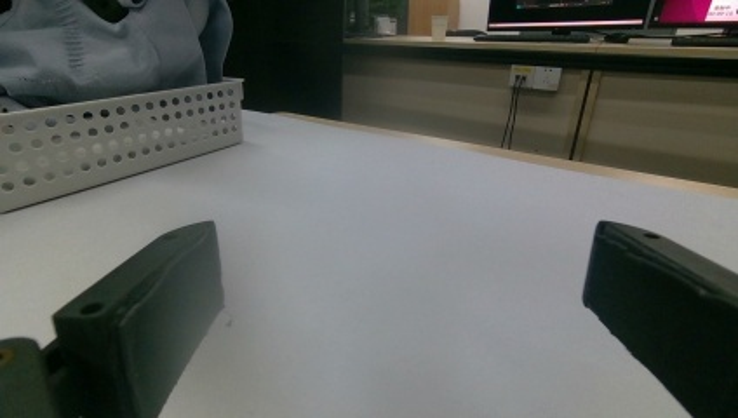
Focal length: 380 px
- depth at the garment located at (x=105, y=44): 0.398 m
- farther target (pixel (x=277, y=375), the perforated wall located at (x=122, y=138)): the perforated wall located at (x=122, y=138)
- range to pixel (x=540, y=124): 1.401 m
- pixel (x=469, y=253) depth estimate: 0.274 m
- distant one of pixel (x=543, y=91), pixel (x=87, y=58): pixel (x=543, y=91)
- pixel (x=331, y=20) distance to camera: 1.300 m
